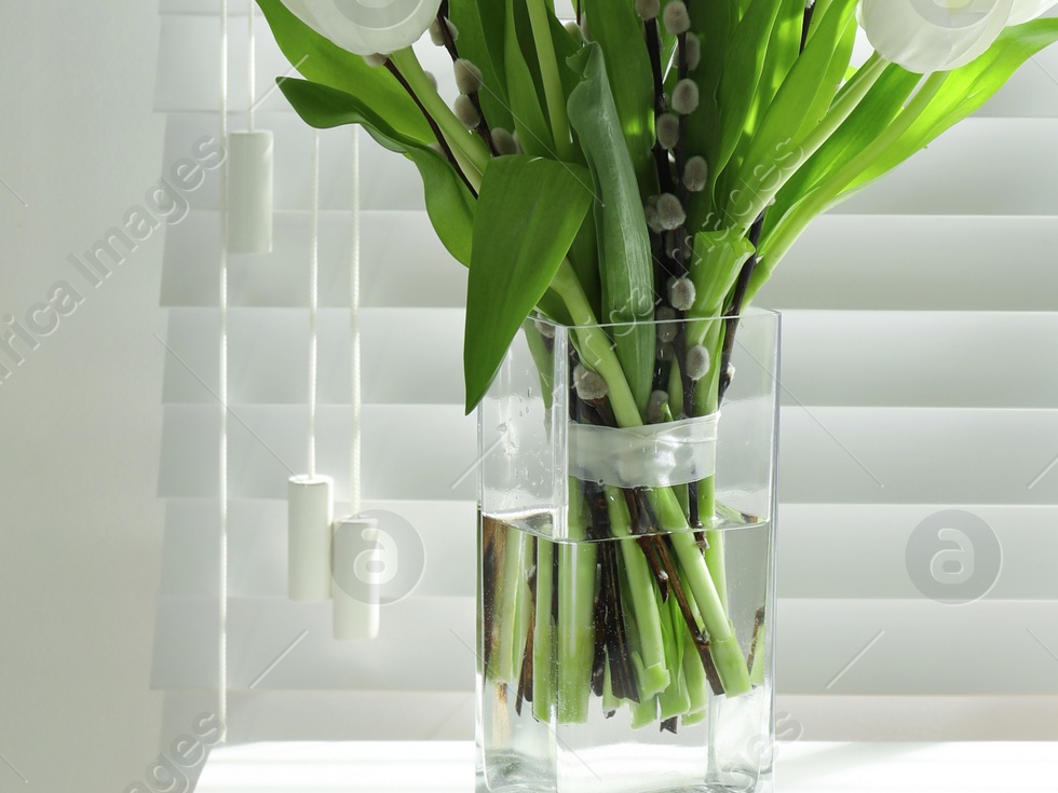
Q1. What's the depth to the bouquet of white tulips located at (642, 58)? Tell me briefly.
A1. Depth: 0.925 metres.

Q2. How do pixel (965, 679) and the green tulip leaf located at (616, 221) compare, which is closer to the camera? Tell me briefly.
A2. Closer: the green tulip leaf located at (616, 221)

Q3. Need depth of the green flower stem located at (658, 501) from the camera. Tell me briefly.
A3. Somewhere near 0.925 metres.

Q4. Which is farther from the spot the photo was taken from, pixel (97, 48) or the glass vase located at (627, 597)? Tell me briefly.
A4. Pixel (97, 48), I'd say.

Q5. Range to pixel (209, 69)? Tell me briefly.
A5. Roughly 1.111 metres from the viewpoint.

